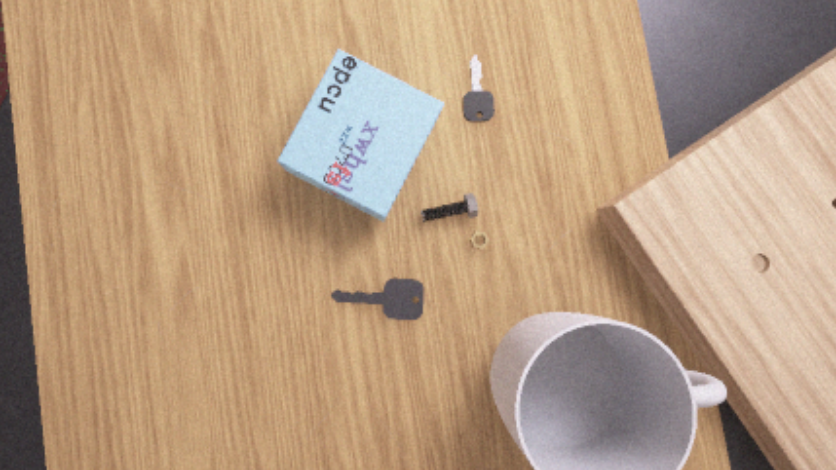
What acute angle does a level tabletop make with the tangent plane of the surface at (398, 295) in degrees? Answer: about 0 deg
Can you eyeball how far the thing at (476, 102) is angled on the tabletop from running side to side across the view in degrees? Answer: about 87 deg
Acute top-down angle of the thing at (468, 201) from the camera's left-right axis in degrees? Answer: about 12 deg
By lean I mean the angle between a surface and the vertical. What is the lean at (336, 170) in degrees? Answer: about 90 deg
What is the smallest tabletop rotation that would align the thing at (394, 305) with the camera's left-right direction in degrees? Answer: about 3 deg
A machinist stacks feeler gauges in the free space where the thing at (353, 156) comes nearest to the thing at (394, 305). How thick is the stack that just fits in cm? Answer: about 3.3 centimeters
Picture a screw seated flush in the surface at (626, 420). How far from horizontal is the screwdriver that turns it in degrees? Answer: about 4 deg
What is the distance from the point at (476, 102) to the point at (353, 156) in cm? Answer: about 9.0 centimeters
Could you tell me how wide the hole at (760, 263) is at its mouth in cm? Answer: about 1.1 centimeters
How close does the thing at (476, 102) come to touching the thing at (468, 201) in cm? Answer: about 4.4 centimeters
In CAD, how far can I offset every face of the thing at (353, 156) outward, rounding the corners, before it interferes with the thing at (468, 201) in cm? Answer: about 1.6 centimeters
